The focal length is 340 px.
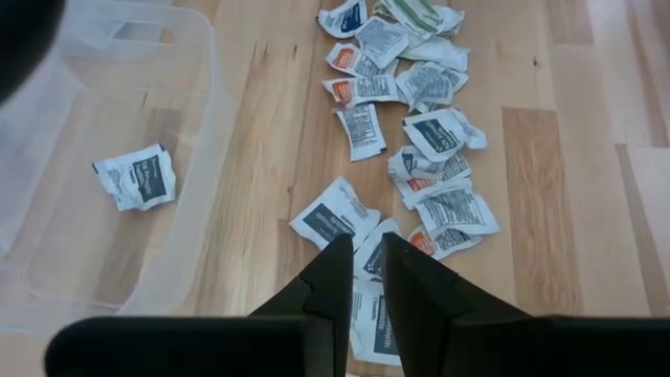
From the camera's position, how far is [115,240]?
24.7 cm

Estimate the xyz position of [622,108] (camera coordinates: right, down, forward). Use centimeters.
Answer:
(24.0, -7.0, 28.3)

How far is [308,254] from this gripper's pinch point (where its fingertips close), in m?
0.139

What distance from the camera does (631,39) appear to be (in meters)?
0.307

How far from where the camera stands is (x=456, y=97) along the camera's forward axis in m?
0.287

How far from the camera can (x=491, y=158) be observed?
0.267 metres

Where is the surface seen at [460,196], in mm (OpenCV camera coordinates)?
(90, 3, 249)

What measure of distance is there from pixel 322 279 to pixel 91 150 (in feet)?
0.931

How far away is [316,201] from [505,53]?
21.7 centimetres

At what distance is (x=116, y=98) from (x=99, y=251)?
13.2 cm

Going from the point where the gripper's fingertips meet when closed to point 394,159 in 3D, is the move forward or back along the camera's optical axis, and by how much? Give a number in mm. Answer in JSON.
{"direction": "forward", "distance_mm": 133}

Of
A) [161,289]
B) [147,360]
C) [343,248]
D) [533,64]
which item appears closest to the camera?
[147,360]

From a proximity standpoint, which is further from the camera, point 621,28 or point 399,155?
point 621,28

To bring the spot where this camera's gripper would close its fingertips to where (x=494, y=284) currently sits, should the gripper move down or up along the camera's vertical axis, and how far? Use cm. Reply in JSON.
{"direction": "down", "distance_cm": 4.5}

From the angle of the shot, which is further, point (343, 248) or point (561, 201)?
point (561, 201)

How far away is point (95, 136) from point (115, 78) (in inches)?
2.30

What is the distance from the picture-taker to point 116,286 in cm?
23.6

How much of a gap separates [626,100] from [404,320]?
32.6 cm

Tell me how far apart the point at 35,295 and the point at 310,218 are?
7.82 inches

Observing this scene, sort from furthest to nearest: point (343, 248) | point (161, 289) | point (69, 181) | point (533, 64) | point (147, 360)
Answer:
point (533, 64) > point (69, 181) > point (161, 289) > point (343, 248) > point (147, 360)

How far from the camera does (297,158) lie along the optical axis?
269 millimetres

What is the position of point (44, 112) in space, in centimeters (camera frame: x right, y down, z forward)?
(-24.7, -6.7, 28.3)

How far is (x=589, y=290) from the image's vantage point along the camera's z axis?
233mm

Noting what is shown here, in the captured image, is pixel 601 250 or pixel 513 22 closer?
pixel 601 250

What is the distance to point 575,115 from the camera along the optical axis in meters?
0.281

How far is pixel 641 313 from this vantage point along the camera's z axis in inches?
8.94

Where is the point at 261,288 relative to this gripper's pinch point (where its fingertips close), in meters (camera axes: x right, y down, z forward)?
(-0.063, 0.048, 0.125)
